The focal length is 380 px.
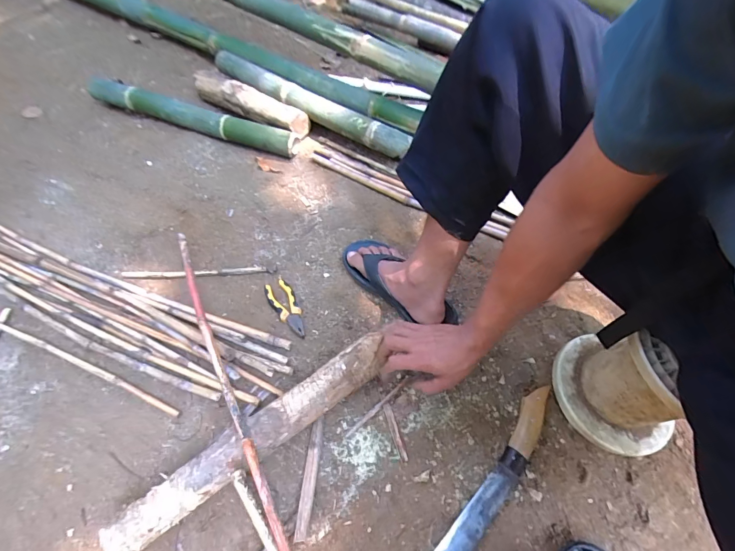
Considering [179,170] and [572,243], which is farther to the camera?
[179,170]

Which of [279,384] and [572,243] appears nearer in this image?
[572,243]

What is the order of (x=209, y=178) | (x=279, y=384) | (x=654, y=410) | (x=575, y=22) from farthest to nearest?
(x=209, y=178) > (x=279, y=384) > (x=654, y=410) > (x=575, y=22)

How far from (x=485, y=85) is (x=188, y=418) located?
2.190ft

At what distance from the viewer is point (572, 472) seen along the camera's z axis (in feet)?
1.93

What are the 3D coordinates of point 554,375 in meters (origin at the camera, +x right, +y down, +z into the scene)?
(0.319, 0.171, 0.641)

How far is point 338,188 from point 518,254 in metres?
0.63

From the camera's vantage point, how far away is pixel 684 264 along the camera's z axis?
0.38 meters

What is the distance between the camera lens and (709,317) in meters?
0.37

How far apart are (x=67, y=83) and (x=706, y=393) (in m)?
1.78

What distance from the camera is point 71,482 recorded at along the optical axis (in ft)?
1.96

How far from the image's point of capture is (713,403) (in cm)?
35.8

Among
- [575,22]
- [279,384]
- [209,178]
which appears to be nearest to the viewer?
[575,22]

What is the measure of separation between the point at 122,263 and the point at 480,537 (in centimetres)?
86.0

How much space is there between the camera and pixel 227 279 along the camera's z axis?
817 mm

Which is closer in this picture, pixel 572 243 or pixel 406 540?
pixel 572 243

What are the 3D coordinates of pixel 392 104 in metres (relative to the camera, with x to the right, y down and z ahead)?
(0.071, -0.479, 1.054)

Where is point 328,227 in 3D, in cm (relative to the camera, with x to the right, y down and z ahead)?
(-9.1, -11.3, 88.5)

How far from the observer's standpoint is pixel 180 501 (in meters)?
0.52

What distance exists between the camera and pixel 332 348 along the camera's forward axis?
689 mm

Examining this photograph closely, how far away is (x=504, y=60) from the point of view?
39.4cm

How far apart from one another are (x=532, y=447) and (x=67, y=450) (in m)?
0.75

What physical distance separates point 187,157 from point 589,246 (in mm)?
990
